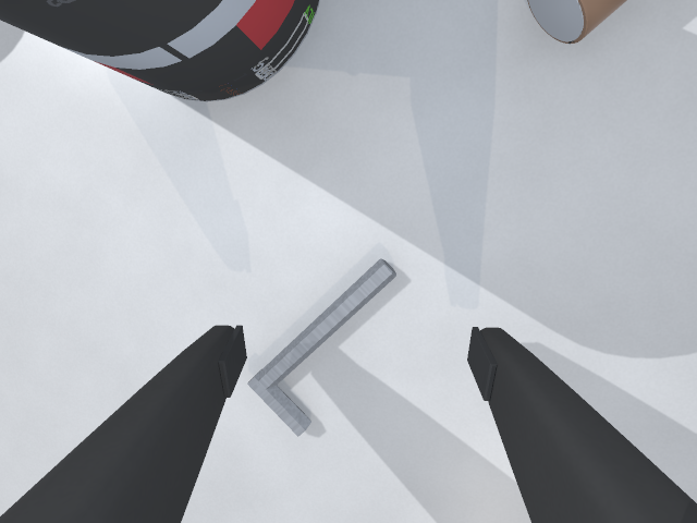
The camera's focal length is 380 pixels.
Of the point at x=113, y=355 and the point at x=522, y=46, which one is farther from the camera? the point at x=113, y=355
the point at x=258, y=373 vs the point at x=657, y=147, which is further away the point at x=258, y=373
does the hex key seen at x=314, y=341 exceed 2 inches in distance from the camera yes
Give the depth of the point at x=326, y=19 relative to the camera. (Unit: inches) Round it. about 4 inches
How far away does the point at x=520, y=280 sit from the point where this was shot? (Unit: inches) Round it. about 4 inches
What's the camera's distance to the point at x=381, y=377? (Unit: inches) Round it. about 4 inches
